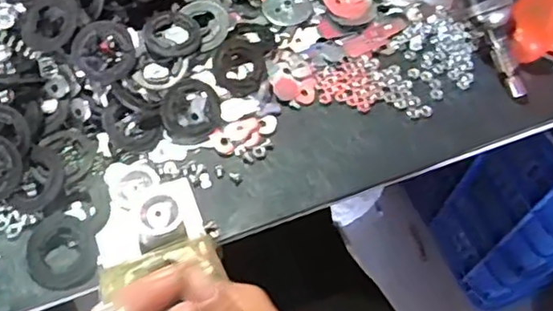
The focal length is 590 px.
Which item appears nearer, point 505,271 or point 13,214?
point 13,214

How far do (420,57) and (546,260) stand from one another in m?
0.43

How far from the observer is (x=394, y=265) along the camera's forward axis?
1069 mm

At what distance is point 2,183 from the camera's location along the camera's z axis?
43.8 centimetres

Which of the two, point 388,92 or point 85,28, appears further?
point 388,92

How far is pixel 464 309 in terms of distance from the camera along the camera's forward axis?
104.1 centimetres

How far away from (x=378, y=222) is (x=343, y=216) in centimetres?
7.0

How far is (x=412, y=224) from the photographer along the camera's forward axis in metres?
1.08

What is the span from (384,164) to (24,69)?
0.29 m

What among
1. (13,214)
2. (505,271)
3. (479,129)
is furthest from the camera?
(505,271)

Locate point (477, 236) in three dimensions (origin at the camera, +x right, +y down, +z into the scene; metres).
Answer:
(0.310, 0.121, 0.940)

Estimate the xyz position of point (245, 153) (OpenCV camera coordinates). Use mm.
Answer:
(-25, -3, 480)

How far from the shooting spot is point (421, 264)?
3.511ft

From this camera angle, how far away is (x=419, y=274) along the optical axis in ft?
3.50

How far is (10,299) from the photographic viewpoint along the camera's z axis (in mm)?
415

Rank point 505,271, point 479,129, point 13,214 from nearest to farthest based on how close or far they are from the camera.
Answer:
point 13,214
point 479,129
point 505,271

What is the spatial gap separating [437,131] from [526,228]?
376mm

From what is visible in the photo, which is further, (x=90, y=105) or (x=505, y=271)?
(x=505, y=271)

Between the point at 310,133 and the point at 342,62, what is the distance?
0.260 feet

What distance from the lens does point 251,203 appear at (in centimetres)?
46.3

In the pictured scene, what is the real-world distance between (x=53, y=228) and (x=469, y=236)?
709 mm

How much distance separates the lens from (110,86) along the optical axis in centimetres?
46.9

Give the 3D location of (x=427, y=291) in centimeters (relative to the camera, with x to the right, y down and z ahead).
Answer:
(25.9, 22.8, 105.8)
